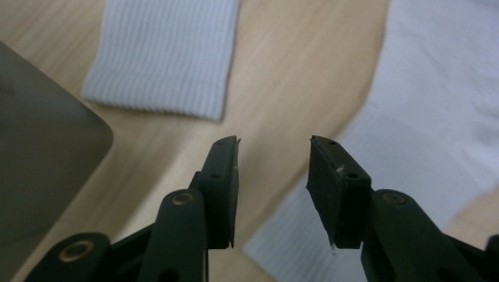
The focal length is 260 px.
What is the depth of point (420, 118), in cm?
14.1
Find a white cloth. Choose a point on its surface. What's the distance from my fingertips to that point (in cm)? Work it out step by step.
Where the fingertips would meet: pixel (271, 158), depth ~ 11.4 cm
White cloth: pixel (158, 72), depth ~ 13.8 cm
Forward = object depth - fingertip depth = 13.8 - 11.4 = 2.4 cm
Right of the fingertips ~ -5.9 cm
Down from the fingertips ~ -4.5 cm
Total distance = sqrt(forward**2 + right**2 + down**2) = sqrt(2.4**2 + (-5.9)**2 + (-4.5)**2) = 7.8 cm
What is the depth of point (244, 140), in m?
0.137
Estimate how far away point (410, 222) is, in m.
0.059
